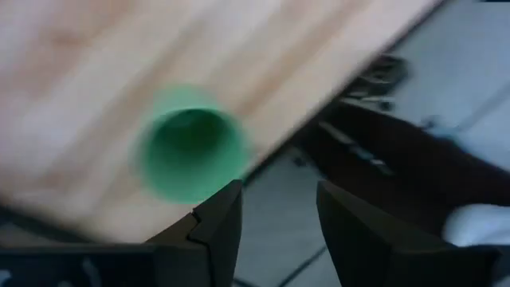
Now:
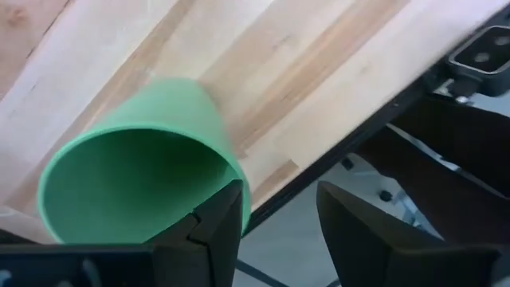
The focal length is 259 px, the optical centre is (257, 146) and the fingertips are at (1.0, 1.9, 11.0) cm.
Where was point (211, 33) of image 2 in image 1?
[207, 52]
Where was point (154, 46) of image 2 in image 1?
[165, 61]
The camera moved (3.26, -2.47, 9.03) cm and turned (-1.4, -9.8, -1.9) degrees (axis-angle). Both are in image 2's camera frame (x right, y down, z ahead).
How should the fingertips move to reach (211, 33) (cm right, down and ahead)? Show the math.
In image 1: (207, 52)
Lens distortion: small
With the camera's turn undone = (207, 52) rotated by (1.4, 9.8, 1.9) degrees = (255, 46)
Parallax in x = 255 - 211 = 44 px
Pixels from centre = 255 - 257 = -2 px
Depth = (focal length * move right - pixels from centre * move ahead) / parallax = (259 * 3.26 - (-2) * 9.03) / 44 = (844.34 - (-18.06)) / 44 = 862.4 / 44 = 19.6 cm
Right of the camera = (x - centre x) * depth / focal length = (211 - 257) * 19.6 / 259 = -3.5 cm
Down from the camera = (y - centre y) * depth / focal length = (33 - 146) * 19.6 / 259 = -8.6 cm
From the fingertips = (right, down, depth) - fingertips = (-3.5, -8.6, 19.6) - (1.0, 1.9, 11.0) = (-4.5, -10.5, 8.6) cm
Would closing now pinch that exact spot? no
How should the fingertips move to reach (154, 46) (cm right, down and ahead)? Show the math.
In image 1: (165, 61)
Lens distortion: small
With the camera's turn undone = (165, 61) rotated by (1.4, 9.8, 1.9) degrees = (215, 56)
Parallax in x = 215 - 154 = 61 px
Pixels from centre = 215 - 257 = -42 px
Depth = (focal length * move right - pixels from centre * move ahead) / parallax = (259 * 3.26 - (-42) * 9.03) / 61 = (844.34 - (-379.26)) / 61 = 1223.6 / 61 = 20.1 cm
Right of the camera = (x - centre x) * depth / focal length = (154 - 257) * 20.1 / 259 = -8.0 cm
Down from the camera = (y - centre y) * depth / focal length = (46 - 146) * 20.1 / 259 = -7.8 cm
From the fingertips = (right, down, depth) - fingertips = (-8.0, -7.8, 20.1) - (1.0, 1.9, 11.0) = (-9.0, -9.7, 9.1) cm
Would closing now pinch that exact spot? no
